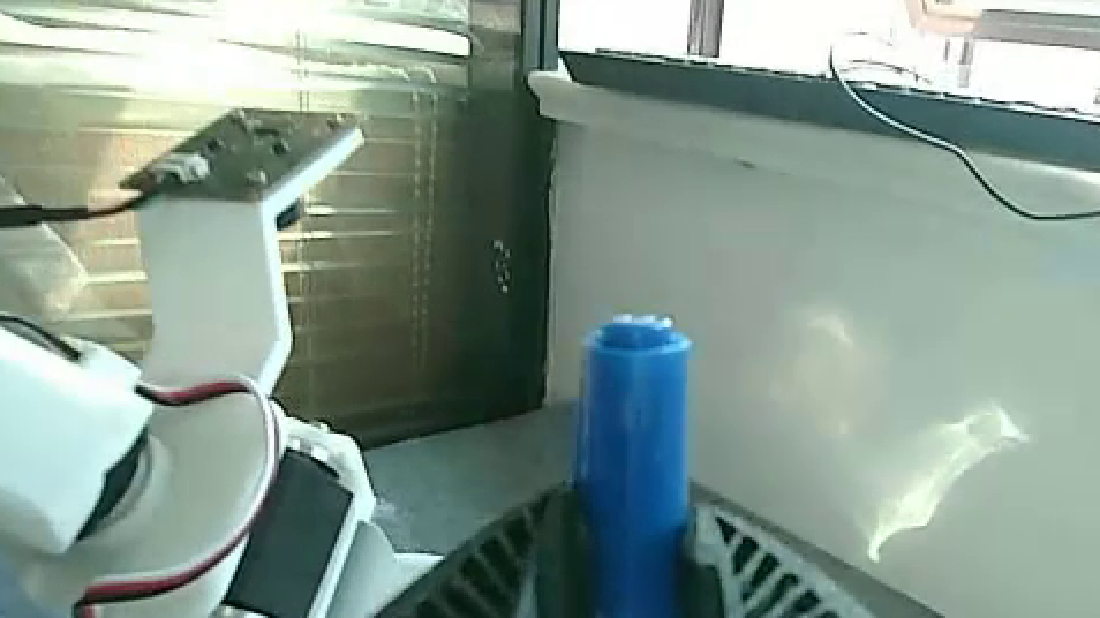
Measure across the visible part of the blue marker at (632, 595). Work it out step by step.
Actual size ≈ 1.1 cm
Edges: (592, 595), (682, 596)
Apparent size = √((682 − 592)² + (596 − 595)²) = 90 px
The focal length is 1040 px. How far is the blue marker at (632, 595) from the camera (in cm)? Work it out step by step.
Distance = focal length × actual size / apparent size = 1040 × 1.1 / 90 = 12.7 cm
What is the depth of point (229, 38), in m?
0.683
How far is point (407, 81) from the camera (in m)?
0.772
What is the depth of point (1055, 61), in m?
1.022
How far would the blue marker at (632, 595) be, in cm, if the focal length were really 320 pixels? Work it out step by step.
Distance = focal length × actual size / apparent size = 320 × 1.1 / 90 = 3.9 cm
